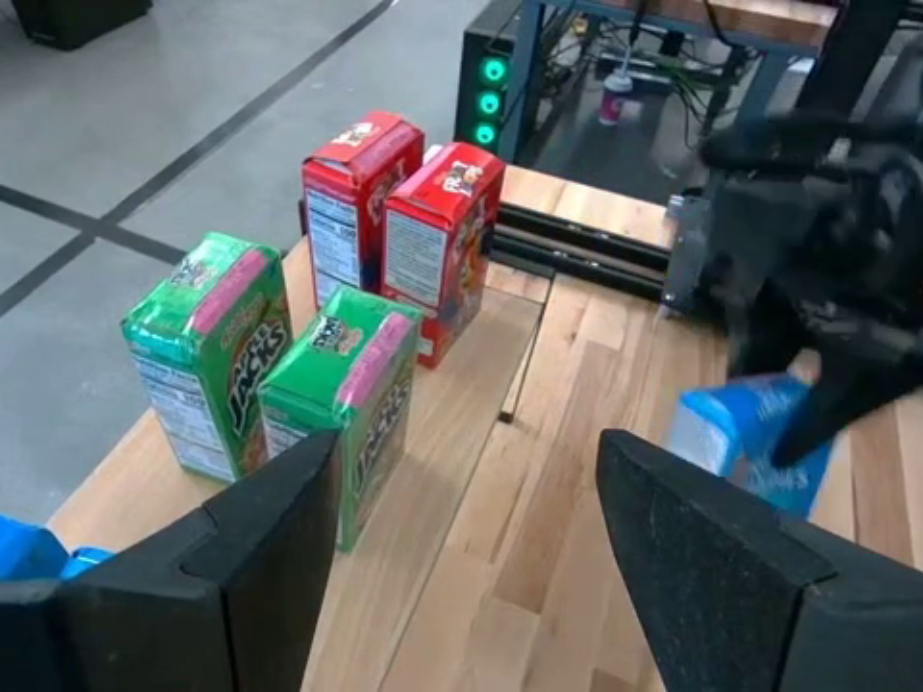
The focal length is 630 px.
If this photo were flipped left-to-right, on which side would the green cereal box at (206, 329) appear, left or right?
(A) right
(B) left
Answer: A
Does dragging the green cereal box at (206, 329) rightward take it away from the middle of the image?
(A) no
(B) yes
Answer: A
